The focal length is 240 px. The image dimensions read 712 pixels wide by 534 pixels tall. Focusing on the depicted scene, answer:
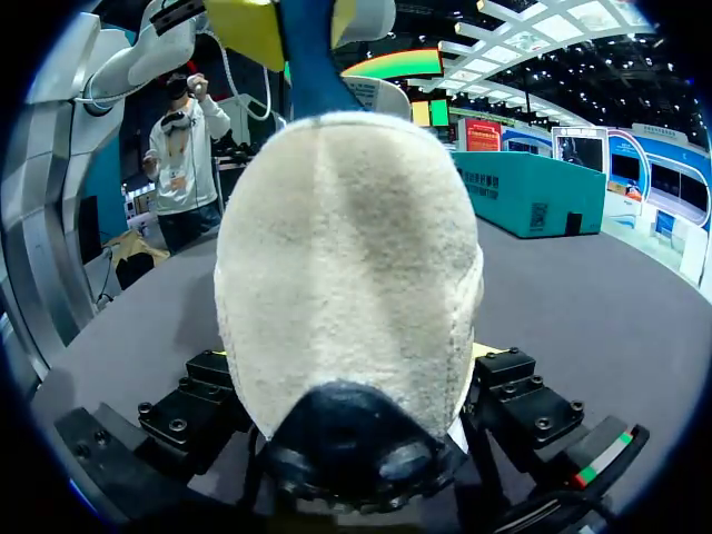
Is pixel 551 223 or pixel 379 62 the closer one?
pixel 551 223

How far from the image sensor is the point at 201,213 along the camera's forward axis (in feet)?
3.550

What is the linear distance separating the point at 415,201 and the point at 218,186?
208.7 centimetres

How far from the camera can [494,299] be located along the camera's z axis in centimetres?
18.6

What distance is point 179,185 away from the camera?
0.912 m

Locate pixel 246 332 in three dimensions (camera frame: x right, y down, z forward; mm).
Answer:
(-27, 18, 48)

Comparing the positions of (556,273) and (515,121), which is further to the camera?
(515,121)

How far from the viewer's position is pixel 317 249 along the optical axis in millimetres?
46

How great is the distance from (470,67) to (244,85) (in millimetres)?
5725

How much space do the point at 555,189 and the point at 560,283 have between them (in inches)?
8.06

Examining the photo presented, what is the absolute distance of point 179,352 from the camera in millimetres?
133

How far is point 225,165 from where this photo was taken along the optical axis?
1.681 m

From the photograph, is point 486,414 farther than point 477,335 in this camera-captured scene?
No

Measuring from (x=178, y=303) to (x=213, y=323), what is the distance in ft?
0.242

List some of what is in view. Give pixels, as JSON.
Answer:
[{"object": "insole", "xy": [309, 67]}]

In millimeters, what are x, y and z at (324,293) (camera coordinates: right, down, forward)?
(-7, 7, 46)

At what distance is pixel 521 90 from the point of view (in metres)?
4.478

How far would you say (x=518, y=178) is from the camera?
0.304 metres
